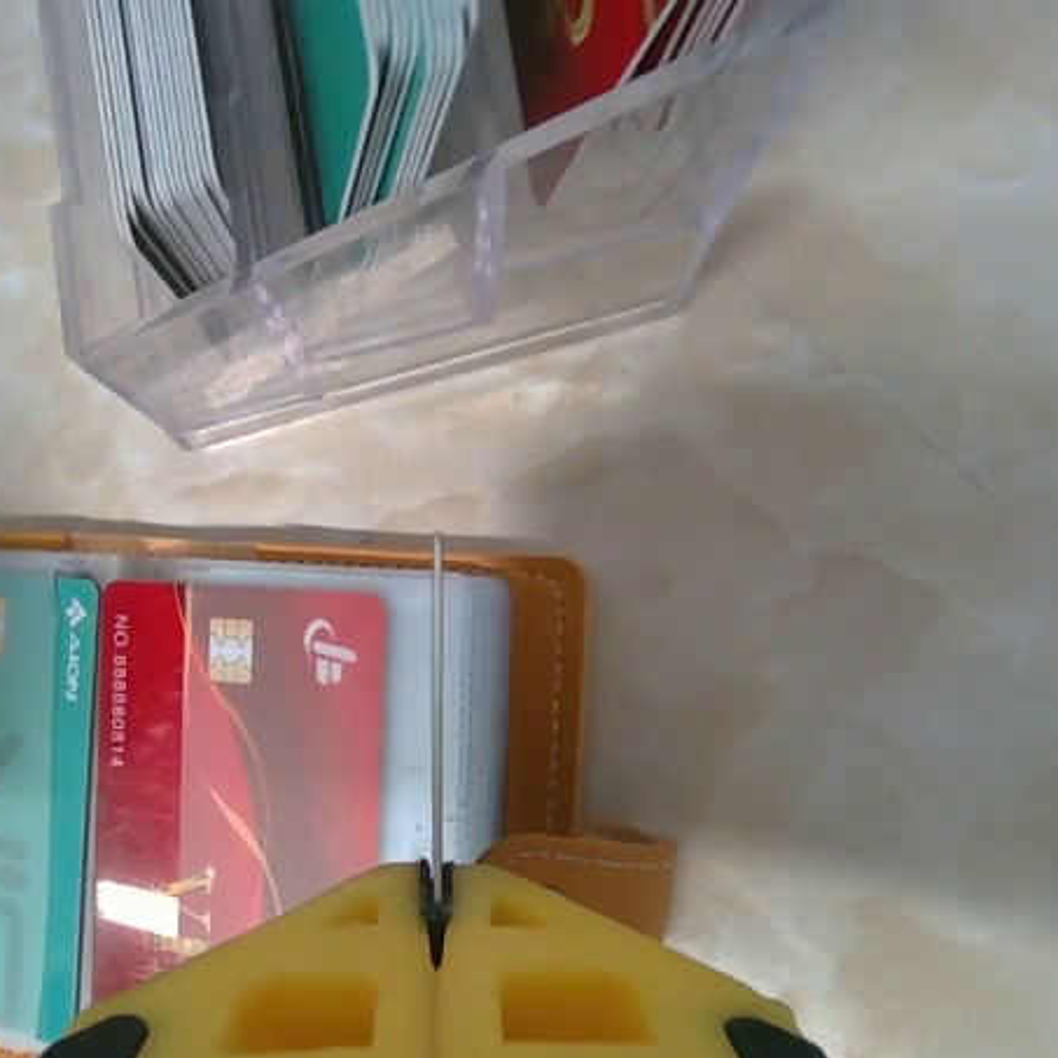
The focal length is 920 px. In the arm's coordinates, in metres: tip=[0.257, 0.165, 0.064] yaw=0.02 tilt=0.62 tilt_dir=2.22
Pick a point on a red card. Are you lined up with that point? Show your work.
Red card: pixel (239, 741)
Going straight down, the gripper lands at: (547, 829)
Offset right in the image: about -0.055 m
Offset up in the image: about 0.009 m
Image right, in the arm's axes = (cos(yaw), sin(yaw)) = (cos(0.02), sin(0.02)) = (1.000, 0.020)
Image up, in the arm's axes = (-sin(yaw), cos(yaw)) = (-0.020, 1.000)
Move = offset right * image right + offset up * image up = -0.055 * (1.000, 0.020) + 0.009 * (-0.020, 1.000) = (-0.055, 0.008) m
New position = tip + move = (0.257, 0.165) + (-0.055, 0.008) = (0.202, 0.173) m
Length of the move = sqrt((-0.055)^2 + 0.008^2) = 0.056 m
Lined up (within 0.02 m)? 0.056 >= 0.02, so no
